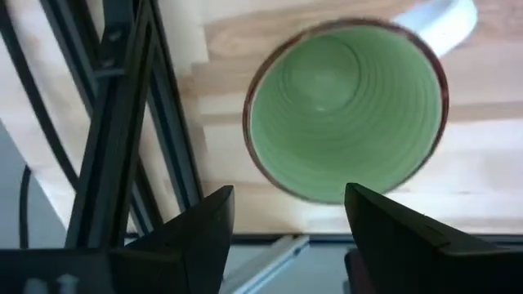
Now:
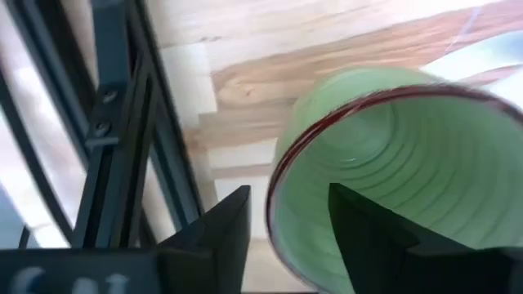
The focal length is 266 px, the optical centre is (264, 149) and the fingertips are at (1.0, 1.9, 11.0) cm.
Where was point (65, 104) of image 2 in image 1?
[72, 50]
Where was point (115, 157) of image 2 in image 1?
[119, 92]
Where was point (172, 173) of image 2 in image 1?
[166, 118]
